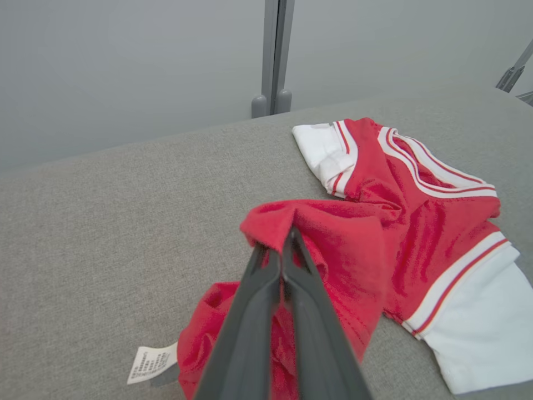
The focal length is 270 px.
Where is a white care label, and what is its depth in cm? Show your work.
Pixel: (151, 363)
Edges: (149, 347), (154, 377)
Apparent span = √((154 − 149)² + (377 − 347)²) = 30 px
True span ≈ 1.9 cm
Depth = focal length × true span ÷ apparent span = 270 × 1.9 ÷ 30 = 17.1 cm
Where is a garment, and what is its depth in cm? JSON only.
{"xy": [430, 233], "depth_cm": 26.1}
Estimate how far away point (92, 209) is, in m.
0.261
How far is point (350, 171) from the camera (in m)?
0.287
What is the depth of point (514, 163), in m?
0.383
